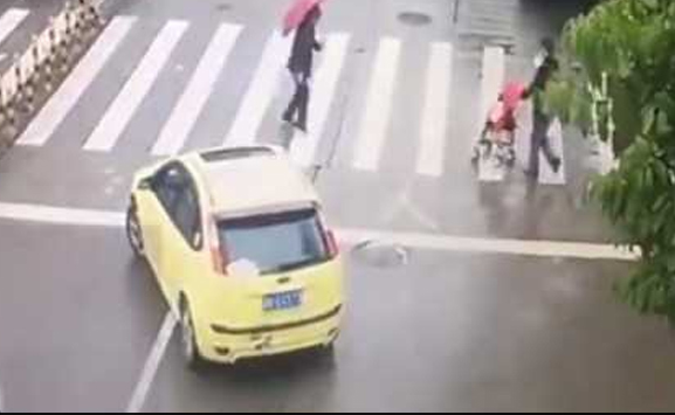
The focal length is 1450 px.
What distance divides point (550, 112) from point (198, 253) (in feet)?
19.0

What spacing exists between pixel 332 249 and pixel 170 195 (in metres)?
2.27

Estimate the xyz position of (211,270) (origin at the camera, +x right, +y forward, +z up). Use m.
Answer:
(-1.24, 14.14, -0.62)

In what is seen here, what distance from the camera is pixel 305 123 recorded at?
20.4 meters

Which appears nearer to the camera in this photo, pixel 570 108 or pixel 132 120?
pixel 570 108

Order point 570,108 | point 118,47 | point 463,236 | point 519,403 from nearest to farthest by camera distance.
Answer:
point 570,108 → point 519,403 → point 463,236 → point 118,47

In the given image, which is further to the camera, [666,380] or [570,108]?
[666,380]

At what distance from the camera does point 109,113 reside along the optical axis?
20.5m

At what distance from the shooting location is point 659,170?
8325mm

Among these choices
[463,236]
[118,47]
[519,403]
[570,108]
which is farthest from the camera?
[118,47]

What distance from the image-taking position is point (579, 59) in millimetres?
8562

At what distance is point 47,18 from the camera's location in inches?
940

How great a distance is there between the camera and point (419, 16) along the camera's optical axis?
25.1m

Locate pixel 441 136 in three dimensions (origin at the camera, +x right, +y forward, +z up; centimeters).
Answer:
(147, 2038, 101)

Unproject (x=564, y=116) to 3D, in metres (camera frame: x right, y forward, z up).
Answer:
(1.41, 8.99, 0.57)

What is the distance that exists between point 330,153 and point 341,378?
5668 mm

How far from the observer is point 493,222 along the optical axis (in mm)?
17905

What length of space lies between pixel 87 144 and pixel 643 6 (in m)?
12.2

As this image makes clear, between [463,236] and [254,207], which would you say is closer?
[254,207]

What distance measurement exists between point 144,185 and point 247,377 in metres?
2.88

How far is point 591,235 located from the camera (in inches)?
695

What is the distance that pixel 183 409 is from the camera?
551 inches

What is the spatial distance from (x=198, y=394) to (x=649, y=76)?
7.10 metres
